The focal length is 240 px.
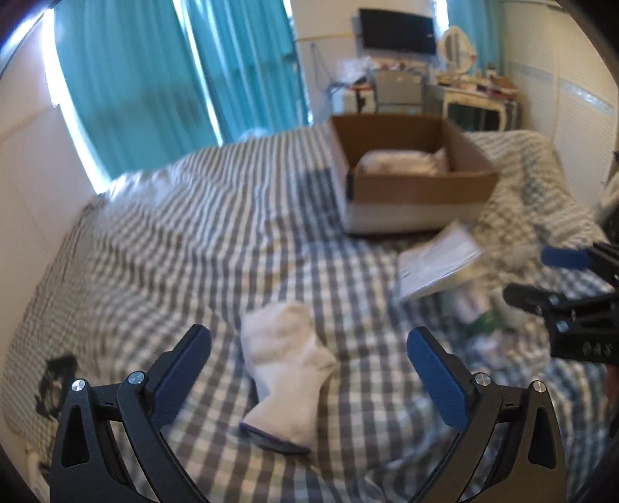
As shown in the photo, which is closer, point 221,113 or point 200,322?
point 200,322

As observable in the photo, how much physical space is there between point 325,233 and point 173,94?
1.761 m

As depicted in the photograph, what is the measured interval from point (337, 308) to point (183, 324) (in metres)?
0.162

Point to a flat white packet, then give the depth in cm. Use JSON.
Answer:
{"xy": [437, 263], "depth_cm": 19.7}

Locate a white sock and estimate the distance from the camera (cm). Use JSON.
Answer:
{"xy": [288, 364], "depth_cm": 16.7}

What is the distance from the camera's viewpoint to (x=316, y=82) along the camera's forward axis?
65.46 inches

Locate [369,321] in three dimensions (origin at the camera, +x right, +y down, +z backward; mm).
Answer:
(59, 58, -216)

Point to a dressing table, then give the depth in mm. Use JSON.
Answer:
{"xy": [476, 101], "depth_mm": 1283}

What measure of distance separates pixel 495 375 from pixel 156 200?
0.560m

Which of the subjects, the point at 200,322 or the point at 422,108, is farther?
the point at 422,108

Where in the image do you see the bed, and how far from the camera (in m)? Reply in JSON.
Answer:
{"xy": [194, 240], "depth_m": 0.315}

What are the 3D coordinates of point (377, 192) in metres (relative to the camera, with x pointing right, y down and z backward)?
(0.075, -0.072, -0.240)

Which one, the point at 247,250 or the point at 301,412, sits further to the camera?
the point at 247,250

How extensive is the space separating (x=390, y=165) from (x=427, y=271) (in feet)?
0.397

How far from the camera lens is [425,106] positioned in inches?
64.37

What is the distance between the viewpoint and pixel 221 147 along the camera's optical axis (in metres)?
0.568

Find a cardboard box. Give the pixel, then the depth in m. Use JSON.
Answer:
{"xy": [418, 190], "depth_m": 0.234}

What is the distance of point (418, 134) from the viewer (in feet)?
1.142

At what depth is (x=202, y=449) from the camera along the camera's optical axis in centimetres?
11.6

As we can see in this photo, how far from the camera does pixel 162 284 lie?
9.61 inches

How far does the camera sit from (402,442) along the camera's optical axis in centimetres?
12.8

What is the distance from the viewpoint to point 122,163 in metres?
0.846
